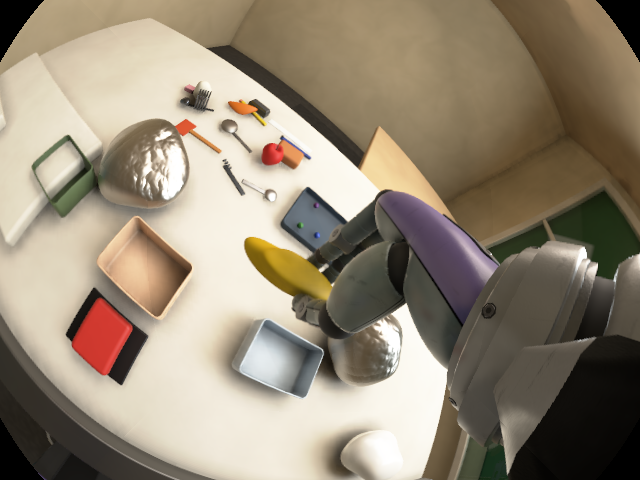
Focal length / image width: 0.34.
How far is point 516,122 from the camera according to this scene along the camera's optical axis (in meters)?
1.50

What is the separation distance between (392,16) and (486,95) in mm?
1257

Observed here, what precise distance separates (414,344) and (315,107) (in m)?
2.65

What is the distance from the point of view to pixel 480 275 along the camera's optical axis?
52 millimetres

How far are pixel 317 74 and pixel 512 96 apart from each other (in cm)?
221.3

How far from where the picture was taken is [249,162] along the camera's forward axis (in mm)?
480

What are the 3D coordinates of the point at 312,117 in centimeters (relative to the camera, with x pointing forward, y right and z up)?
(220.6, -8.4, 137.0)

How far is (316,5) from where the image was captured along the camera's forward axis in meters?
1.38

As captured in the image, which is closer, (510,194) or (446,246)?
(446,246)

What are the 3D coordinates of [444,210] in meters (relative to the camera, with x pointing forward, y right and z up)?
(1.542, 0.983, 0.233)

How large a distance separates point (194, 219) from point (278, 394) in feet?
1.16

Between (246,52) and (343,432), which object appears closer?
(343,432)

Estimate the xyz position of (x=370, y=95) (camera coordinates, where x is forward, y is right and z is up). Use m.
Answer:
(2.040, 0.560, 1.602)

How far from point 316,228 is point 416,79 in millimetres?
2271

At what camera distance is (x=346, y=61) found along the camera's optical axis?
5.985 ft

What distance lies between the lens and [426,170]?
8.020 feet

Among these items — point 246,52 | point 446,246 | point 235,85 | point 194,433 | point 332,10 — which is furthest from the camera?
point 246,52

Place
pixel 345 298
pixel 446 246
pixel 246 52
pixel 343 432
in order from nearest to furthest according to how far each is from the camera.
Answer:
pixel 446 246, pixel 345 298, pixel 343 432, pixel 246 52

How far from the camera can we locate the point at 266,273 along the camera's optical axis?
0.16 metres

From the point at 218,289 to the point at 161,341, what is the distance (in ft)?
0.44

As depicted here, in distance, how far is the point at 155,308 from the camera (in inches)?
10.31

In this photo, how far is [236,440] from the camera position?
9.52 inches
